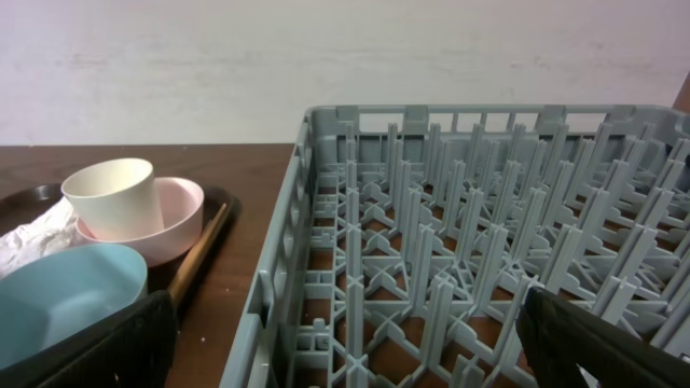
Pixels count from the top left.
**Relative to the camera, is the spot at (423, 259) farther off than the spot at (234, 96)?**
No.

**between the spot at (571, 209) and the spot at (564, 67) which is further from camera**
spot at (564, 67)

**the depth at the spot at (454, 43)? Give it in cm.**
53.1

**which is nearer, the spot at (288, 39) or the spot at (113, 279)**
spot at (113, 279)

**How far apart are the spot at (423, 259) and the spot at (113, 279) in real space, point to point? Give it in cm.**
26.4

